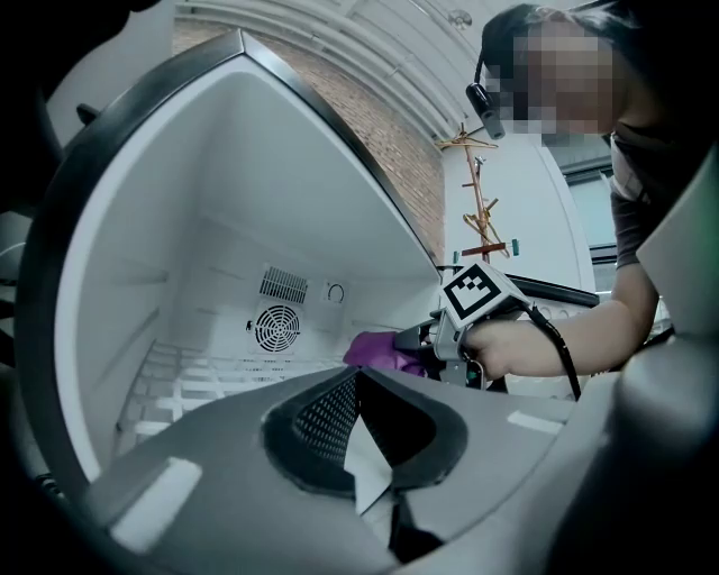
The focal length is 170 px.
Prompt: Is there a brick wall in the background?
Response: Yes, there is.

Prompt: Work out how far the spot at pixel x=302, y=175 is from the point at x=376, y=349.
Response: 0.265 m

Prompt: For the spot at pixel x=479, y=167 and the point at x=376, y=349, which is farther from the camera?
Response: the spot at pixel x=479, y=167

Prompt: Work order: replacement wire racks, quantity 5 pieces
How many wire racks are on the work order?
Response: The work order lists 5 pieces.

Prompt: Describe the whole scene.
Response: A white-lined appliance with a wire rack and a round vent stands open on the left, with a purple item held near it. On the right, a person with a blurred face and a head-mounted device operates a hand-held gripper bearing a square marker. Behind them are a brick wall, a white wall and a wooden coat stand with hangers.

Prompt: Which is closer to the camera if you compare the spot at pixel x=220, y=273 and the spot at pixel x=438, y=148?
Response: the spot at pixel x=220, y=273

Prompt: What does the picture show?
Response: A wide-angle gripper camera view shows a person using a hand-held device with a black-and-white marker to hold a purple item by an open, white-lined appliance.

